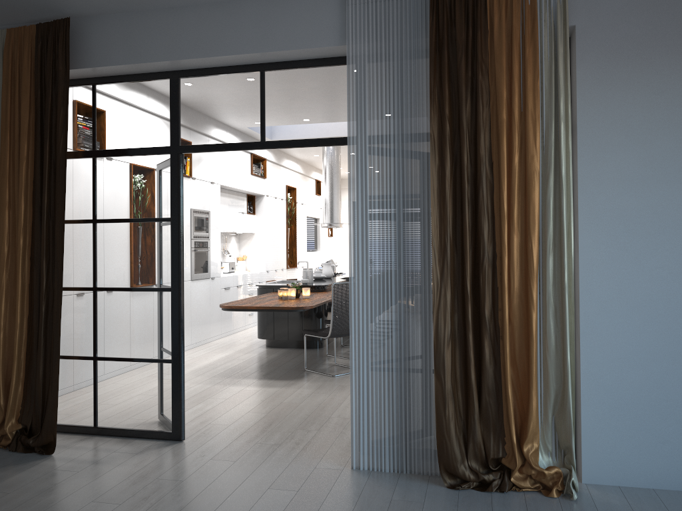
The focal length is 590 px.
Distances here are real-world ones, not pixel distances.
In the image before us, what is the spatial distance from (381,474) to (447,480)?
0.42 m

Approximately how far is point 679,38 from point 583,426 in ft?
7.56

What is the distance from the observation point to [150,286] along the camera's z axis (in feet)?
14.3

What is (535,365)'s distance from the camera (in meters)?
3.37

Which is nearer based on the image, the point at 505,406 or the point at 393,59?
the point at 505,406

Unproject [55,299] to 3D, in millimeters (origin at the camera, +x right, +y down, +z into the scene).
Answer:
(-1969, 412, 4073)

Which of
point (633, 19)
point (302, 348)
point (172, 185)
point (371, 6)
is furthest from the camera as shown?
point (302, 348)

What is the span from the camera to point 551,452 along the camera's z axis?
3444mm

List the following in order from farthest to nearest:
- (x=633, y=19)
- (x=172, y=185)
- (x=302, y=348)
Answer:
(x=302, y=348)
(x=172, y=185)
(x=633, y=19)

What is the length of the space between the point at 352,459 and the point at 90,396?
211cm

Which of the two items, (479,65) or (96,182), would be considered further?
(96,182)

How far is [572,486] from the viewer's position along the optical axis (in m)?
3.29

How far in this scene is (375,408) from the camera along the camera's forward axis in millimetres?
3704

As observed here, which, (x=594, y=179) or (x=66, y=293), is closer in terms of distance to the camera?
(x=594, y=179)

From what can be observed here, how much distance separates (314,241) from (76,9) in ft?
35.5

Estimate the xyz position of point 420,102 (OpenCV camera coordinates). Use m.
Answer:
(0.49, -0.85, 3.66)

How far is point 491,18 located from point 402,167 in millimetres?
1028

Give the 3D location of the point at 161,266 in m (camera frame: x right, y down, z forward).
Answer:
(-1.32, 0.19, 4.33)

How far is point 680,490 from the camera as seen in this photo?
334 cm

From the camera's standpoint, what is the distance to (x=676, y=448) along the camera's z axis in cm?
335

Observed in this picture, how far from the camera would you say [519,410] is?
11.3 ft

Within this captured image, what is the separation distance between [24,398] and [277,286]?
13.6 feet

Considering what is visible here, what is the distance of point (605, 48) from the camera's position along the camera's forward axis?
3.46 m
